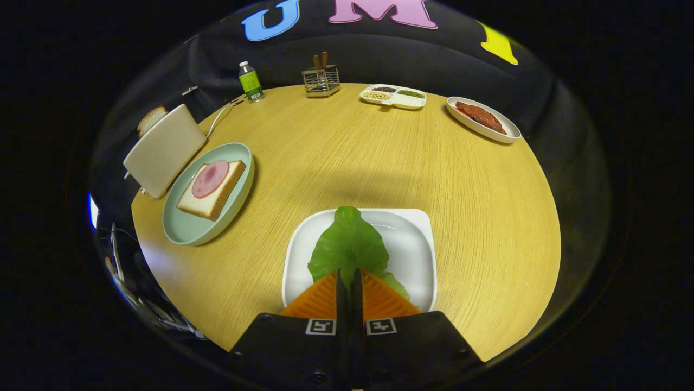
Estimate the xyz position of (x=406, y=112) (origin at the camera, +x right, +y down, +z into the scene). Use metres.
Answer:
(0.116, -0.216, 0.314)

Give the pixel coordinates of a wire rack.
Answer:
(320,82)

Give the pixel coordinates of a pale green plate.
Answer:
(184, 231)

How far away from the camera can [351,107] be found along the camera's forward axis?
0.339 m

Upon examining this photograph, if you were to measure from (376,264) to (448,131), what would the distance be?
29.4 centimetres

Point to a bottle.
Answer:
[250,82]

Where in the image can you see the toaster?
(162, 149)

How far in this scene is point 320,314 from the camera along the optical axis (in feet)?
0.260

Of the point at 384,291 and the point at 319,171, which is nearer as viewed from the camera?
the point at 384,291

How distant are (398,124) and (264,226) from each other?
284 millimetres

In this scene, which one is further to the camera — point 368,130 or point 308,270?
point 368,130

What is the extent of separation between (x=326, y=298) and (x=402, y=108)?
0.403m

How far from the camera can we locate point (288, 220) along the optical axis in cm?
18.5

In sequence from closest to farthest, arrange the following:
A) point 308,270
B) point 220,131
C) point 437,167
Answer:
point 308,270
point 437,167
point 220,131

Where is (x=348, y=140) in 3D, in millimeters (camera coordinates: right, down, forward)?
(-4, -110, 261)

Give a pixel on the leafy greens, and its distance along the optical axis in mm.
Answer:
[347,244], 151 mm

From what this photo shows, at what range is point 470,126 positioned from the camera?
0.261 m

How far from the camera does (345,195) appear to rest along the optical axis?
201mm

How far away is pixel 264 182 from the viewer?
22.1cm

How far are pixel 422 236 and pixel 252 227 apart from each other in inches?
7.20

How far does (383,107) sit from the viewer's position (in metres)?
0.332

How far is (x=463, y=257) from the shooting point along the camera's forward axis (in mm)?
147

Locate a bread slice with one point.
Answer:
(150, 119)
